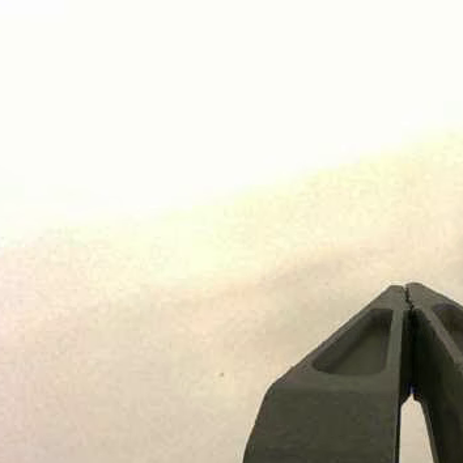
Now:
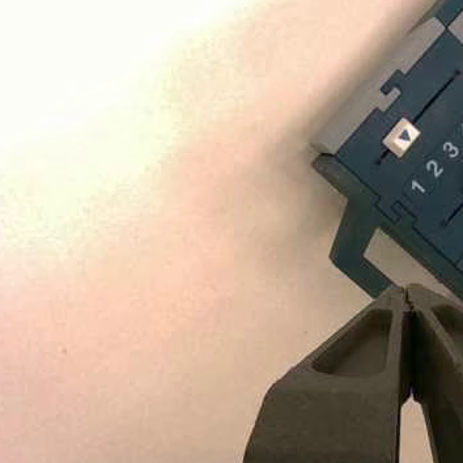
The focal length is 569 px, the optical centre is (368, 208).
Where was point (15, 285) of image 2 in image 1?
[206, 294]
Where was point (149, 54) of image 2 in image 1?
[395, 125]
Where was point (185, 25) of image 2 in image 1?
[432, 110]
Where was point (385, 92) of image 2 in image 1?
out of view
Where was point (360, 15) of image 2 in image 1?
out of view
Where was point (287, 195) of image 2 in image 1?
out of view
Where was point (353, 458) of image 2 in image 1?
on the gripper
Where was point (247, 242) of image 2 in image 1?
hidden
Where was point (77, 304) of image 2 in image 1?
[254, 331]
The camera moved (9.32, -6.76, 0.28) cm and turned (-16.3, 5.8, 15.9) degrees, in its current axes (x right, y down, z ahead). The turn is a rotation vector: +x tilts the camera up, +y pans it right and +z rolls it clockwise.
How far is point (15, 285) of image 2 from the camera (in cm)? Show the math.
Match in image 1: (206, 294)
Lens distortion: small
With the camera's turn undone = (206, 294) rotated by (16.3, -5.8, -15.9) degrees = (153, 183)
Shift in x = 153 - 15 = 138 px
Pixels from centre = 153 - 368 = -215 px
Depth = (focal length * move right - pixels from centre * move ahead) / shift = (569 * 9.32 - (-215) * 0.28) / 138 = (5303.08 - (-60.2)) / 138 = 5363.28 / 138 = 38.9 cm
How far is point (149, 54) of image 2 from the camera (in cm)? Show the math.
Match in image 1: (395, 125)
Lens distortion: small
With the camera's turn undone = (395, 125) rotated by (16.3, -5.8, -15.9) degrees = (288, -47)
Shift in x = 288 - 149 = 139 px
Pixels from centre = 288 - 368 = -80 px
Depth = (focal length * move right - pixels from centre * move ahead) / shift = (569 * 9.32 - (-80) * 0.28) / 139 = (5303.08 - (-22.4)) / 139 = 5325.48 / 139 = 38.3 cm
